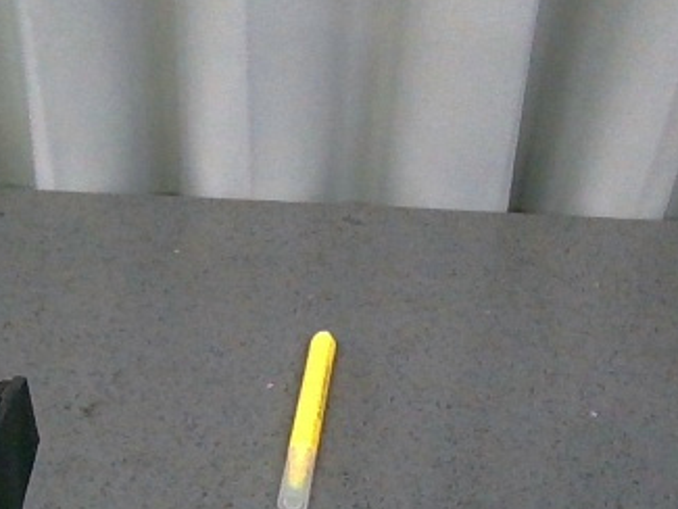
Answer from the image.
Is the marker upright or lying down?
It is lying down on the grey surface.

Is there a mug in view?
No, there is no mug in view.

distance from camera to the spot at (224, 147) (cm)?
About 65.2 centimeters.

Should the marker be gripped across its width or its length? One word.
Width

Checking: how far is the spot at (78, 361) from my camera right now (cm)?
Around 49.8 centimeters.

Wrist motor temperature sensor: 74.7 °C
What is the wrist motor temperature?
The wrist motor temperature is 74.7 °C.

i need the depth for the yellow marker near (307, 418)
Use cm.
Around 45.8 centimeters.

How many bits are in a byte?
There are eight bits in a byte.

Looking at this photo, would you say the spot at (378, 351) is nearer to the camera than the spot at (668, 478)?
no

